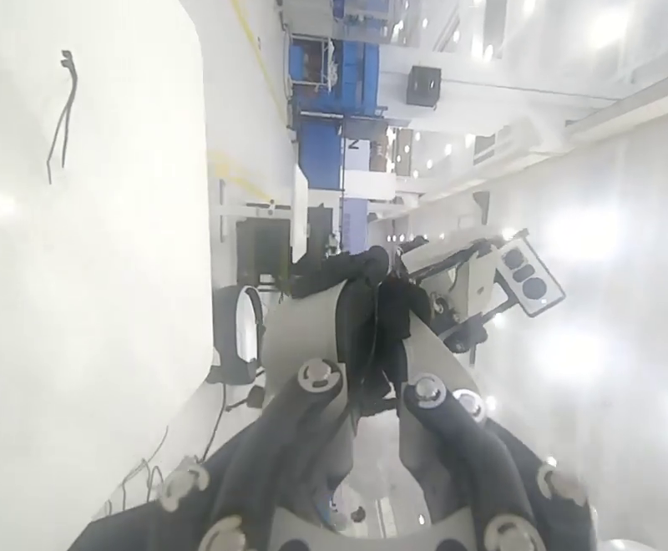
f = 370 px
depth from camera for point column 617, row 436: Measured from the camera, point column 617, row 436 is 3044mm away.
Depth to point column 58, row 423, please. The distance from the camera to point column 58, row 423 comes out to 342mm.
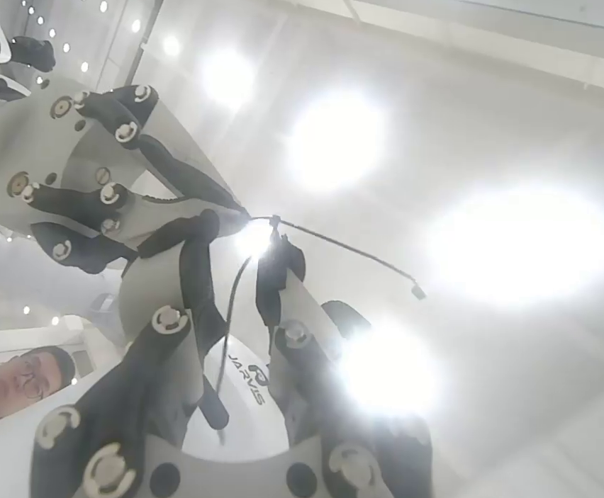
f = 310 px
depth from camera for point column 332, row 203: Measured from the camera, point column 332, row 203 is 2893mm away.
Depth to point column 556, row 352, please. The distance from the camera to point column 556, row 352 comes out to 2147mm.
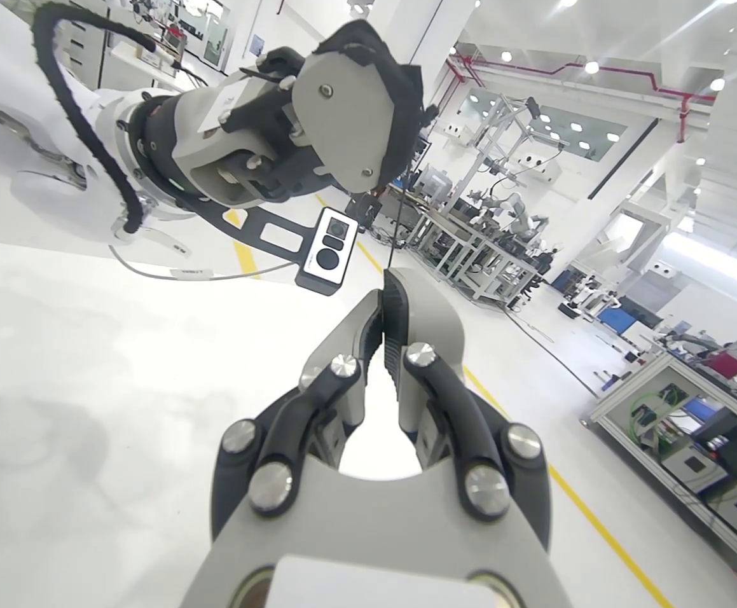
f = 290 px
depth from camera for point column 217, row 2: Measured from the camera, point column 217, row 2 is 4960mm away.
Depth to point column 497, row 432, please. The distance from the camera to point column 497, row 432 comes out to 70mm.
